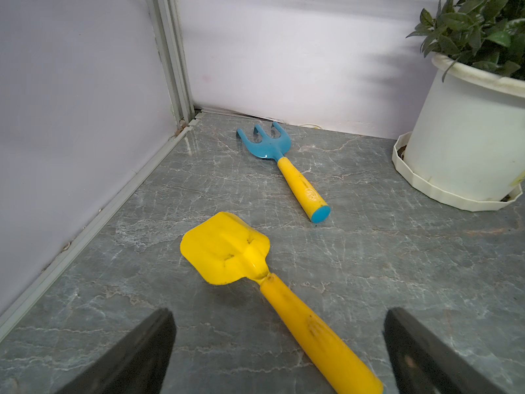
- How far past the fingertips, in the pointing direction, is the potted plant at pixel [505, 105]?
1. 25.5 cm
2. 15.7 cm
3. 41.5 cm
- 2
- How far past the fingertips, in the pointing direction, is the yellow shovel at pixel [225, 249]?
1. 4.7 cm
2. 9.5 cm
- 2
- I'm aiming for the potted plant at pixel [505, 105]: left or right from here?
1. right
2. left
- 1
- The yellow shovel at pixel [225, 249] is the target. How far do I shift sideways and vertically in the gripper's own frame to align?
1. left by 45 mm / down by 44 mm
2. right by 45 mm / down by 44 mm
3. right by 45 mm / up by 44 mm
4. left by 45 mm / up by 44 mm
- 1
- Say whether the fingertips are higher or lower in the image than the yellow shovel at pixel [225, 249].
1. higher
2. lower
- 2
